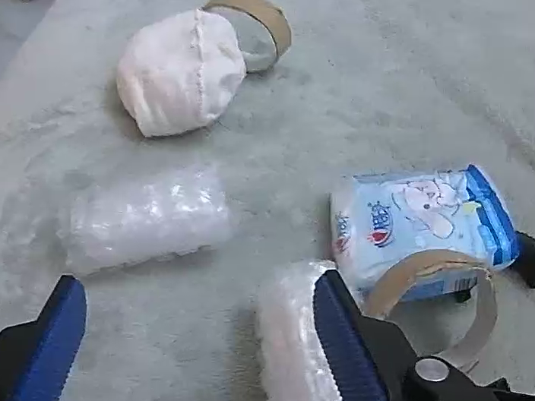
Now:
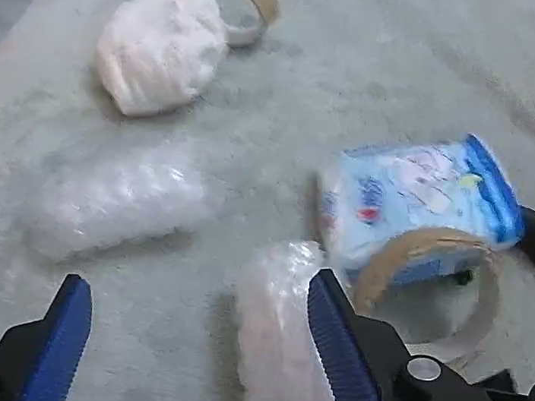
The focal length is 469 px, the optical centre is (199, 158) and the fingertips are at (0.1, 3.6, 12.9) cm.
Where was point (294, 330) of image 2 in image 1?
[314, 342]
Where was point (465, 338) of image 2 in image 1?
[464, 350]
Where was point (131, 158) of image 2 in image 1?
[157, 179]
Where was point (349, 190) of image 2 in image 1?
[360, 213]
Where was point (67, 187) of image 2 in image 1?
[98, 205]
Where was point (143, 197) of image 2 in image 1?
[172, 217]
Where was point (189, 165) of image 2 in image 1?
[215, 188]
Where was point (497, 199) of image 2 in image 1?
[495, 224]
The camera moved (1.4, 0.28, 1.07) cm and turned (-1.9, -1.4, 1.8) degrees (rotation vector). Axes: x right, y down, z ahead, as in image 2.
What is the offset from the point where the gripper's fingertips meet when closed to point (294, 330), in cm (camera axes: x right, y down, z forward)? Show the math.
Same point in image 1: (314, 342)
Lens distortion: too large to triangulate
Estimated depth ≈ 12.8 cm
Right of the camera ≈ 2.8 cm
Down from the camera ≈ 5.0 cm
Offset = (right, down, depth) - fingertips = (2.8, 5.0, 12.8) - (0.1, 3.6, 12.9) = (2.7, 1.4, -0.1) cm
Between the fingers? maybe
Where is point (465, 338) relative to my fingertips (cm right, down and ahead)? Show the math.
Same point in image 1: (464, 350)
Lens distortion: too large to triangulate
Estimated depth ≈ 13.3 cm
Right of the camera ≈ 9.1 cm
Down from the camera ≈ 6.2 cm
Offset = (right, down, depth) - fingertips = (9.1, 6.2, 13.3) - (0.1, 3.6, 12.9) = (9.0, 2.6, 0.4) cm
Between the fingers? no
